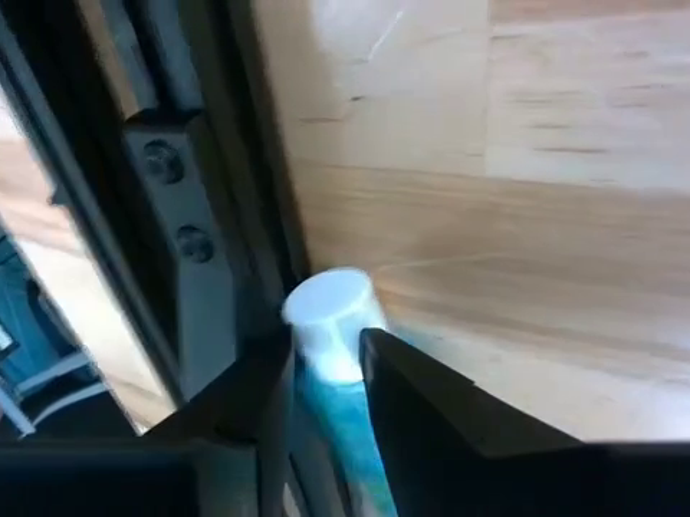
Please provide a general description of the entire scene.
The photo shows a close view of dark gripper jaws around a bottle-like object on a pale wooden surface. A dark metal frame or rail with a bolted bracket runs diagonally along the left side. Beyond it, at the far left, part of a blurred background is visible.
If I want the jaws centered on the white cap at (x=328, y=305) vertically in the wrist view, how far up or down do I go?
1.0 cm up relative to the gripper axis.
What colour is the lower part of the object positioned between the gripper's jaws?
The lower part of the object is teal blue.
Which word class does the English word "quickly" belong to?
It is an adverb.
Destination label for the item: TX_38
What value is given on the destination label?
TX_38
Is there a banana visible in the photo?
No, there is not.
